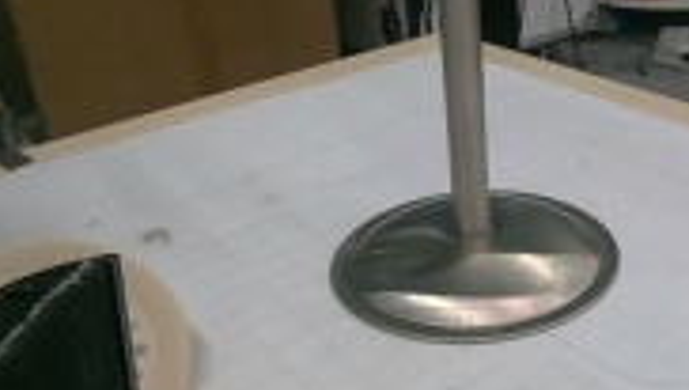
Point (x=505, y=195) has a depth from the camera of 47.5 cm.
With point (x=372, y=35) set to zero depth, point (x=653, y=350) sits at -216.5 cm.
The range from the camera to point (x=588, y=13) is 279.0 cm.
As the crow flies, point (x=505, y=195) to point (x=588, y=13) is 250.9 cm.
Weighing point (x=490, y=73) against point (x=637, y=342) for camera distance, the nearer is point (x=637, y=342).
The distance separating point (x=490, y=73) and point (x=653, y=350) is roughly 39.1 cm.
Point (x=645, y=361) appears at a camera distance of 33.0 cm.
